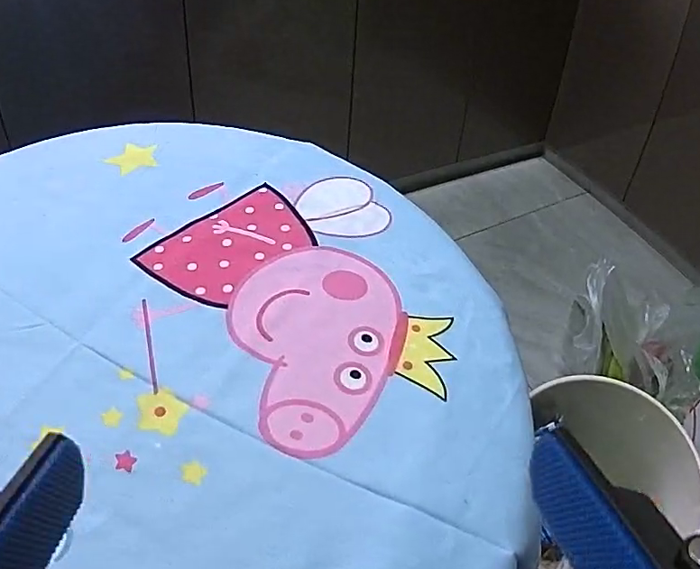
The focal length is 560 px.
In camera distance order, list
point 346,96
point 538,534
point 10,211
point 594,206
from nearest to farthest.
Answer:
point 538,534, point 10,211, point 346,96, point 594,206

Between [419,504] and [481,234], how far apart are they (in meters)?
1.121

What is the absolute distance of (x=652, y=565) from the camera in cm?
6.7

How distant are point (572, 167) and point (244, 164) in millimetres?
1305

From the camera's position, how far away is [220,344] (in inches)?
12.87

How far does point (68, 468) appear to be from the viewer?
9.8 cm

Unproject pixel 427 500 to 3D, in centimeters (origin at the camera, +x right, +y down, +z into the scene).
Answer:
(4.0, 10.9, 26.4)

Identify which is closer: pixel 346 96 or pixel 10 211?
pixel 10 211

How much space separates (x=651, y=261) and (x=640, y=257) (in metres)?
0.036

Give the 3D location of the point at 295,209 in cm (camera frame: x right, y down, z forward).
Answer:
(-4.2, -5.7, 42.1)

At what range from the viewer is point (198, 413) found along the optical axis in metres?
0.292

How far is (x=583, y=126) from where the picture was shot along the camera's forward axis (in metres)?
1.413

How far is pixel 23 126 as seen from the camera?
2.571 ft

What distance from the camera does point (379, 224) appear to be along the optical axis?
0.415 metres

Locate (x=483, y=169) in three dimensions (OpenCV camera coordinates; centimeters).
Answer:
(37.8, -32.1, 150.3)

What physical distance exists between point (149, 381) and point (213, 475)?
0.239 ft

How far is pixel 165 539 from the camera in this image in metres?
0.239

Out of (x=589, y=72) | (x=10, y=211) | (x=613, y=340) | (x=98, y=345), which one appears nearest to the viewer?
(x=98, y=345)

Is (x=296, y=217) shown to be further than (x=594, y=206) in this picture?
No

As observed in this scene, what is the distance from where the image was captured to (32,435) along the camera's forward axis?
0.881 ft

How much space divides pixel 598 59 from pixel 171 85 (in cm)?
106.9

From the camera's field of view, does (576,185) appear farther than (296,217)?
Yes

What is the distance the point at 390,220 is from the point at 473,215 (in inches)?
39.41
